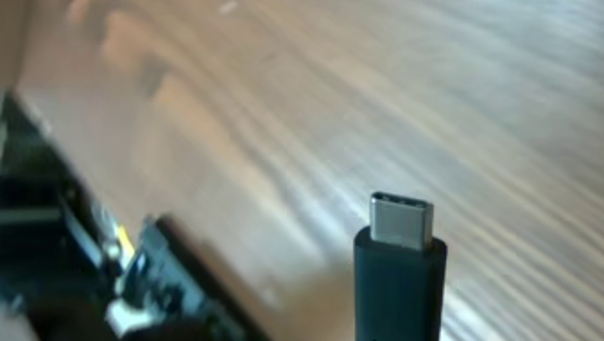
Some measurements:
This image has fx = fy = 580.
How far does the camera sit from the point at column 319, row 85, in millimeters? 409 millimeters
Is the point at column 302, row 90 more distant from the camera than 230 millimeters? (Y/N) Y
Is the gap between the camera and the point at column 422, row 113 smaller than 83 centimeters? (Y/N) Y
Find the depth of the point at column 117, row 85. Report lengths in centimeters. 62.9 centimeters
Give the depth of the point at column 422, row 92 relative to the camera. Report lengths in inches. 13.5 inches
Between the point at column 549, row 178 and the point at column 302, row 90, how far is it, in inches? 7.7 inches
